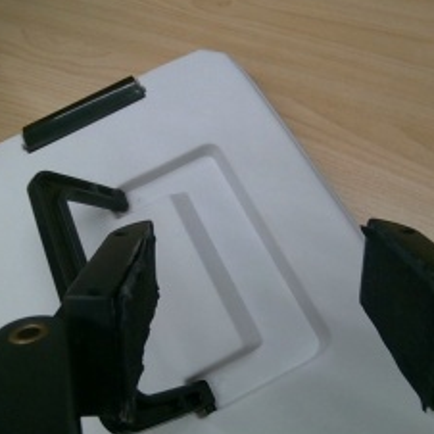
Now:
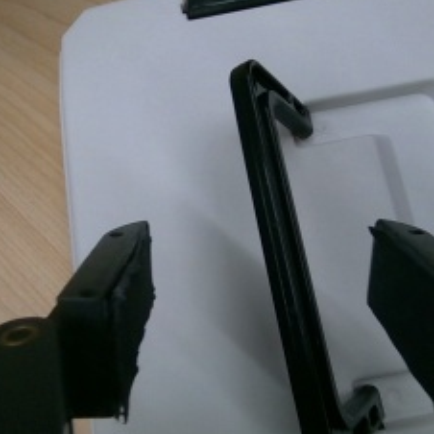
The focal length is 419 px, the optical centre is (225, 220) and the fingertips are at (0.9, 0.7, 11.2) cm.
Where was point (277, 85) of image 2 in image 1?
[74, 181]
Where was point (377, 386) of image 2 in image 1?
[209, 378]
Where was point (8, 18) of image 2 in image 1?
out of view
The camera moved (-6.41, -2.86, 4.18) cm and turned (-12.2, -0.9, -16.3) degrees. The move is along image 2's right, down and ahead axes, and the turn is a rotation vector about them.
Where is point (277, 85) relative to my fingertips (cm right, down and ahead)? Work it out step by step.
Same point in image 1: (74, 181)
Lens distortion: small
Without the rotation = (74, 181) rotated by (12.2, 0.9, 16.3) degrees = (104, 46)
Shift in x = 104 - 277 = -173 px
Pixels from centre = 104 - 225 = -121 px
Depth = (focal length * move right - pixels from centre * move ahead) / shift = (419 * (-6.41) - (-121) * 4.18) / (-173) = (-2685.79 - (-505.78)) / (-173) = -2180.01 / (-173) = 12.6 cm
Right of the camera = (x - centre x) * depth / focal length = (277 - 225) * 12.6 / 419 = 1.6 cm
Down from the camera = (y - centre y) * depth / focal length = (85 - 220) * 12.6 / 419 = -4.1 cm
From the fingertips = (right, down, depth) - fingertips = (1.6, -4.1, 12.6) - (0.9, 0.7, 11.2) = (0.7, -4.8, 1.4) cm
If I closed now, would that point be between the fingertips? no
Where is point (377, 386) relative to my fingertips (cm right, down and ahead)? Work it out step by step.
Same point in image 1: (209, 378)
Lens distortion: small
Without the rotation = (209, 378) rotated by (12.2, 0.9, 16.3) degrees = (187, 274)
Shift in x = 187 - 377 = -190 px
Pixels from centre = 187 - 225 = -38 px
Depth = (focal length * move right - pixels from centre * move ahead) / shift = (419 * (-6.41) - (-38) * 4.18) / (-190) = (-2685.79 - (-158.84)) / (-190) = -2526.95 / (-190) = 13.3 cm
Right of the camera = (x - centre x) * depth / focal length = (377 - 225) * 13.3 / 419 = 4.8 cm
Down from the camera = (y - centre y) * depth / focal length = (386 - 220) * 13.3 / 419 = 5.3 cm
From the fingertips = (right, down, depth) - fingertips = (4.8, 5.3, 13.3) - (0.9, 0.7, 11.2) = (3.9, 4.6, 2.1) cm
If I closed now, would that point be between the fingertips? no
